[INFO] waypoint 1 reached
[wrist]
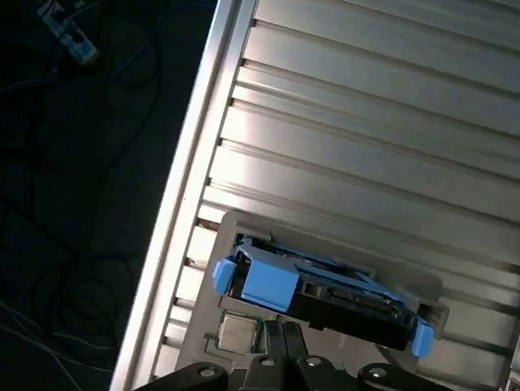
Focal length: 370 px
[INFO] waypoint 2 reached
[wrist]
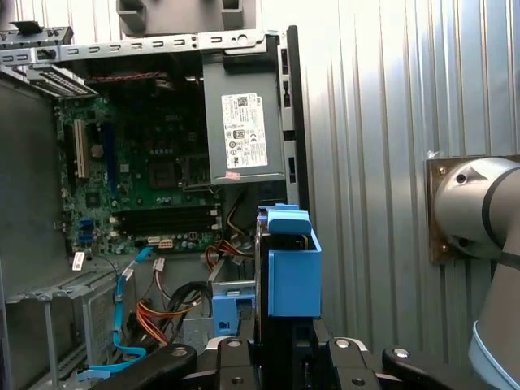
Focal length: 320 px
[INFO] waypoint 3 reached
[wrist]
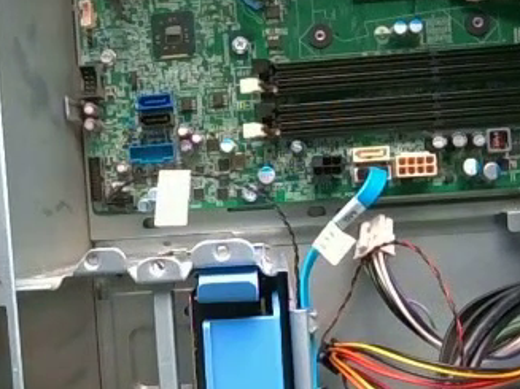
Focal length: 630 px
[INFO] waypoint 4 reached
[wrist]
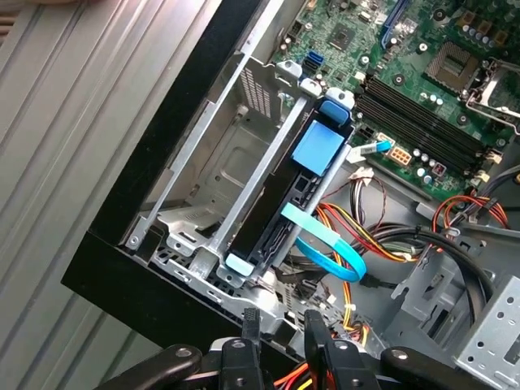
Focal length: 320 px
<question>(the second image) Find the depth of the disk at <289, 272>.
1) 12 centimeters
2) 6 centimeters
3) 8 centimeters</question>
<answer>1)</answer>
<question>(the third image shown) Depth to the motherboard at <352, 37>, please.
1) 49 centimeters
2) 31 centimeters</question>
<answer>2)</answer>
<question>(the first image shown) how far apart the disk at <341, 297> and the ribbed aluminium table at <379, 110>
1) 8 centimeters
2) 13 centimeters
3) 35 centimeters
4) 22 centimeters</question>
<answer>4)</answer>
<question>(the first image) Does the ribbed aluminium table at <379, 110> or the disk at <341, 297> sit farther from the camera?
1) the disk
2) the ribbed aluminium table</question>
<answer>2)</answer>
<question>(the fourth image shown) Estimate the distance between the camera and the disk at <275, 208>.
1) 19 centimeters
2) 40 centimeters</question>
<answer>1)</answer>
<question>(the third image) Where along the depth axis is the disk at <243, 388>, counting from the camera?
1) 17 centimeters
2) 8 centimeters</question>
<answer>1)</answer>
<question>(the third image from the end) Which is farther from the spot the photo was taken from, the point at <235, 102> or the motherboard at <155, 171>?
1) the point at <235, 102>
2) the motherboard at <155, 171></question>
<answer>2)</answer>
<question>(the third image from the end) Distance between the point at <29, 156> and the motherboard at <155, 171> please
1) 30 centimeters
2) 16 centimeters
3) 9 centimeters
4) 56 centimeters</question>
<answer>2)</answer>
